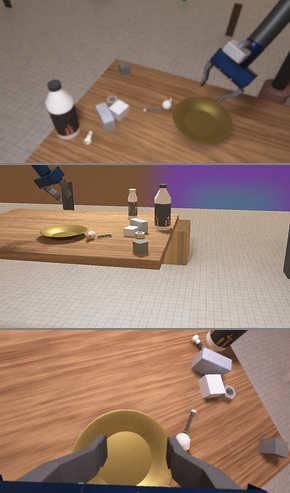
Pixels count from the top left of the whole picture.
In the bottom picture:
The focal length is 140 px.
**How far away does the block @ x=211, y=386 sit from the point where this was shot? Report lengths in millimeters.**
Close to 311 mm.

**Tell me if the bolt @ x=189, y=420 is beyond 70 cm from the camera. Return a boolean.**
False

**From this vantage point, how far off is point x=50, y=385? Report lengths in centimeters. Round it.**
That's 25 cm.

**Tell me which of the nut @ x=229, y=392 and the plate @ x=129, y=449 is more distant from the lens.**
My answer is the nut.

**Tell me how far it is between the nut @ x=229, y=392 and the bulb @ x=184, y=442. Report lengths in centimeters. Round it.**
Just about 19 cm.

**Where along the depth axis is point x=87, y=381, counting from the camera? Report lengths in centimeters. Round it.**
About 27 cm from the camera.

